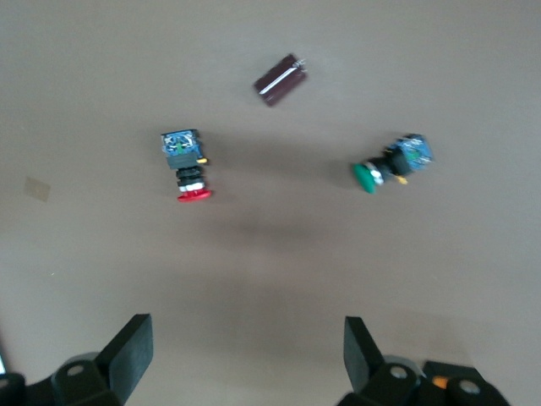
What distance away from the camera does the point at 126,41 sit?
348 millimetres

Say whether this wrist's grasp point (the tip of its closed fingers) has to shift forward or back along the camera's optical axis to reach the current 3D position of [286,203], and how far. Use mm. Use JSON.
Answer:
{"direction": "forward", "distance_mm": 232}

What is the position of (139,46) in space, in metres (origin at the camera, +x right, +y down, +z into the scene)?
(-0.144, -0.170, 0.350)

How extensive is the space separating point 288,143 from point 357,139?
0.256 feet

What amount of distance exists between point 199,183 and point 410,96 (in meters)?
0.253

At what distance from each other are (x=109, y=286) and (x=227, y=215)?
0.191 metres

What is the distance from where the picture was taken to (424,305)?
433mm

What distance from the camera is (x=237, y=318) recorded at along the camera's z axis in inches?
17.43

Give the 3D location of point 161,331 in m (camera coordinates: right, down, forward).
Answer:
(-0.153, 0.176, 0.451)

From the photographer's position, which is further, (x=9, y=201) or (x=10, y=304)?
(x=10, y=304)

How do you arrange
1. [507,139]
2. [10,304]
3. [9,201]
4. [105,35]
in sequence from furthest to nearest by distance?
[10,304] → [9,201] → [507,139] → [105,35]

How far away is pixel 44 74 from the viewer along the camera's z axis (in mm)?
359

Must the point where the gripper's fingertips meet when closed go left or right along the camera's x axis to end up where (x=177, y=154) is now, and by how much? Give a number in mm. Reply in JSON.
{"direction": "left", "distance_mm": 92}

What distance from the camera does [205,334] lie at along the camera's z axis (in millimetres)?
451

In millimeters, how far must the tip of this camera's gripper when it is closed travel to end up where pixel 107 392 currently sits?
81

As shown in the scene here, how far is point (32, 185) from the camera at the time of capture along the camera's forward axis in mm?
395

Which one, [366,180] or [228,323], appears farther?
[228,323]

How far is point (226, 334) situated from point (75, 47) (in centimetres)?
39.3

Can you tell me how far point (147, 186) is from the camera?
39.4 centimetres

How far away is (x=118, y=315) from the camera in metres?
0.445

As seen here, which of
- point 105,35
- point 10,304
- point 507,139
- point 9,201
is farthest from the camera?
point 10,304

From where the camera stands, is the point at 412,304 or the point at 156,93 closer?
the point at 156,93

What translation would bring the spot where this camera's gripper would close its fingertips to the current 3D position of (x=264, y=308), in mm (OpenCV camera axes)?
(-1, 79, 274)

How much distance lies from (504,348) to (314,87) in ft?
1.439

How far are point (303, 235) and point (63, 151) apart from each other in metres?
0.303

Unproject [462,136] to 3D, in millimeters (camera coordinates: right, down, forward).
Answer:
(216, -77, 370)

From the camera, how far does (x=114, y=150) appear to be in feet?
1.252
